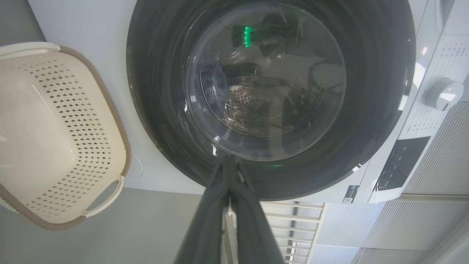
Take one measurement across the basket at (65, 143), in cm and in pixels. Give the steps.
Actual size ≈ 30.3 cm
Endpoints: (65, 47), (65, 228)
Size in the image = 228 - 47 = 181 px
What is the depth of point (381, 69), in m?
0.25
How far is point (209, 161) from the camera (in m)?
0.38
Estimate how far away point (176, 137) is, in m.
0.35
